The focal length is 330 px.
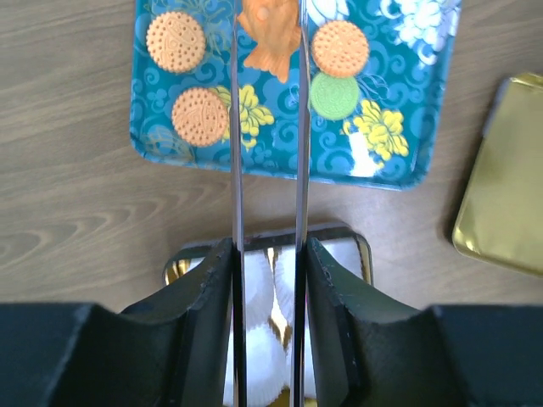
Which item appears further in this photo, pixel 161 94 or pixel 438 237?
pixel 438 237

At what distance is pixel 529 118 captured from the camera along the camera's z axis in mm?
314

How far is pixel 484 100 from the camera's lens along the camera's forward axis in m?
0.31

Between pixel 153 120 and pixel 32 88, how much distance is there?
0.11 m

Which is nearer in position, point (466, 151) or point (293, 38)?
point (293, 38)

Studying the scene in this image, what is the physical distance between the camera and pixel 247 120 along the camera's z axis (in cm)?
29.4

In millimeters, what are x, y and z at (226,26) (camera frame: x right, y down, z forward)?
(-40, -152, 279)

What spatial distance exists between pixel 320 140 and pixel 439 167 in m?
0.12

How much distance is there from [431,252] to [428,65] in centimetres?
17.7

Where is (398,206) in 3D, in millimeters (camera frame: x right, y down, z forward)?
(120, 0, 321)

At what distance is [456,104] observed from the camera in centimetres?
30.8

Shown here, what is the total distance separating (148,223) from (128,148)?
0.229 ft

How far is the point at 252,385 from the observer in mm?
321

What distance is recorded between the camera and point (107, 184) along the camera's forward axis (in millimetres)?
300

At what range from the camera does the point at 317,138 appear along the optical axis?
0.30m

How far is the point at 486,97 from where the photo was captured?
308 millimetres

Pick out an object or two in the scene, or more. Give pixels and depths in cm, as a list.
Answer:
- orange cookie (270, 41): 14.1 cm
- tray (407, 127): 30.4 cm

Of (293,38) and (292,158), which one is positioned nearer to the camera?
(293,38)
